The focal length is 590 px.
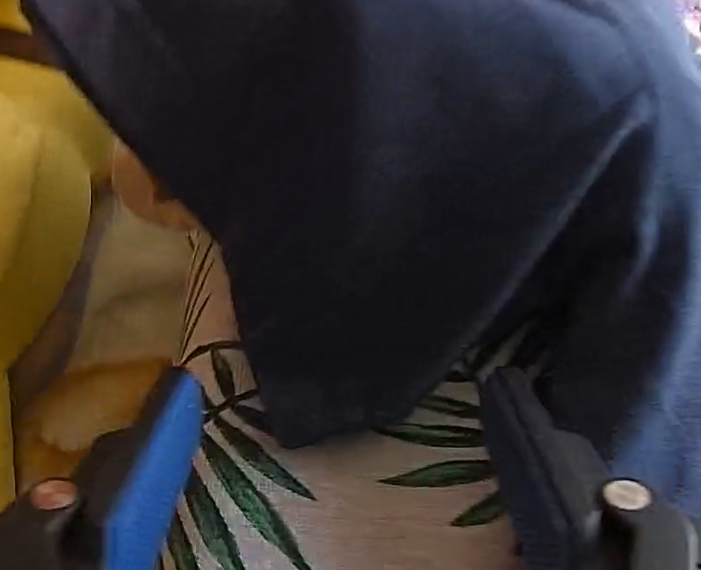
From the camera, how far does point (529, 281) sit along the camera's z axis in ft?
0.446

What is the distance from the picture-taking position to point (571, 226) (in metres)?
0.131

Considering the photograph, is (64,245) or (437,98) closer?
(437,98)

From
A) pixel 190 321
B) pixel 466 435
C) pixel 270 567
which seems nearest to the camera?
pixel 270 567

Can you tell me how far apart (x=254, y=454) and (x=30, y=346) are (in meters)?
0.308

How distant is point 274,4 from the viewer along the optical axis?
0.124 meters

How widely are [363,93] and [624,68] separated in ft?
0.234

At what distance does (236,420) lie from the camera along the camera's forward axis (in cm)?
14.0

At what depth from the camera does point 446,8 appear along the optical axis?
0.423 ft

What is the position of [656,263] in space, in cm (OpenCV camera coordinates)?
(7.5, -0.4, 13.2)

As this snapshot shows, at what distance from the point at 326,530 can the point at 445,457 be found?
0.034 metres

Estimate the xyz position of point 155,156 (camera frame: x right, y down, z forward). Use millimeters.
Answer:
(-48, -31, 139)

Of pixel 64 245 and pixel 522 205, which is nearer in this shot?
pixel 522 205

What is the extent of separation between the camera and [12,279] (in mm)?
294

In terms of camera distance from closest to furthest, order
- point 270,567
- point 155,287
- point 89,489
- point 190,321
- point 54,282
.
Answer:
1. point 89,489
2. point 270,567
3. point 190,321
4. point 54,282
5. point 155,287

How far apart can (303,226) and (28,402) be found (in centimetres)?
31.2

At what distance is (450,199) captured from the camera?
129 millimetres

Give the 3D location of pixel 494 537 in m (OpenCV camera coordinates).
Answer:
(0.034, 0.060, 0.129)

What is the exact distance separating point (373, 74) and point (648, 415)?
10.3cm

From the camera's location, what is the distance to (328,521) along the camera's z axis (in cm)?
12.8

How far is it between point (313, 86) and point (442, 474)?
0.314 ft

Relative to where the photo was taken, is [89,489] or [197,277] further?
[197,277]

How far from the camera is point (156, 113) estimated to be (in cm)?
13.3
